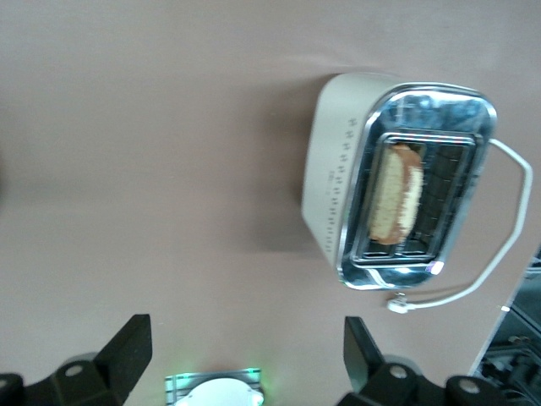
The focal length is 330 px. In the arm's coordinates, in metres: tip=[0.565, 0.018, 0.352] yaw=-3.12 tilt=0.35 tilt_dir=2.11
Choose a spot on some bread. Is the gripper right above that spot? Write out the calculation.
Bread: at (399, 183)
Where the gripper would land: (220, 150)
Error right in the image ≈ 0.164 m
Error up in the image ≈ 0.009 m (measured in the arm's xy plane; from this camera angle, the point appears below the landing spot)
Image right, in the arm's axes = (cos(yaw), sin(yaw)) = (cos(-3.12), sin(-3.12)) = (-1.000, -0.022)
Image up, in the arm's axes = (-sin(yaw), cos(yaw)) = (0.022, -1.000)
Move = error right · image right + error up · image up = 0.164 · (-1.000, -0.022) + 0.009 · (0.022, -1.000) = (-0.164, -0.013) m
Target = tip + move = (0.565, 0.018) + (-0.164, -0.013) = (0.401, 0.005) m
Length of the move = √((-0.164)² + (-0.013)²) = 0.165 m
Lined up (within 0.02 m)? 0.165 ≥ 0.02, so no
